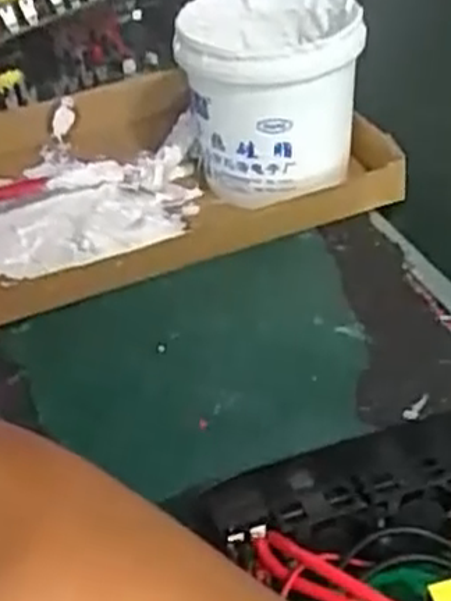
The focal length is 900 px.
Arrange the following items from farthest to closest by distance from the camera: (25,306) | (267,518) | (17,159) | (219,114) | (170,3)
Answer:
1. (170,3)
2. (17,159)
3. (219,114)
4. (25,306)
5. (267,518)

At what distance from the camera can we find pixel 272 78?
22.73 inches

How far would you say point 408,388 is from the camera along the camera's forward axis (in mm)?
495

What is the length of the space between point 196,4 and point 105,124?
0.471ft

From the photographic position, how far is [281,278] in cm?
58.7

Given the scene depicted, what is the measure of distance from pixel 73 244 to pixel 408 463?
32.2cm

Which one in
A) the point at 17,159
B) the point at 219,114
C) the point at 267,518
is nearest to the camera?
the point at 267,518

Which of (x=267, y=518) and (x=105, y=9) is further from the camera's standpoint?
(x=105, y=9)

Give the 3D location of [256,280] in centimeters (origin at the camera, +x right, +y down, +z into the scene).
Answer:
(2.1, -1.3, 58.8)

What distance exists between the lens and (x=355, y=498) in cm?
37.0

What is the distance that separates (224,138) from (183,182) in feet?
0.261

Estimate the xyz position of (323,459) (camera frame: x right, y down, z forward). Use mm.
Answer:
(41, 67, 375)

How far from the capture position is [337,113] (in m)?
0.604

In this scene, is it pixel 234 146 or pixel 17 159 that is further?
pixel 17 159

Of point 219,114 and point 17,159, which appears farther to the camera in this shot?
point 17,159

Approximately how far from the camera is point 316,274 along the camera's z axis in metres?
0.582

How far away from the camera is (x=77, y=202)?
0.674 m

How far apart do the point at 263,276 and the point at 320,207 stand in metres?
0.061

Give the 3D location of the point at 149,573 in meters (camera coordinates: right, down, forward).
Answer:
(-0.025, 0.090, 0.291)

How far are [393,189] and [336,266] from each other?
0.264ft

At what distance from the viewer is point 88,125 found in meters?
0.761

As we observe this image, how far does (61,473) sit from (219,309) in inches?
10.02

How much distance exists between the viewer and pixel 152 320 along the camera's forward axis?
1.854ft
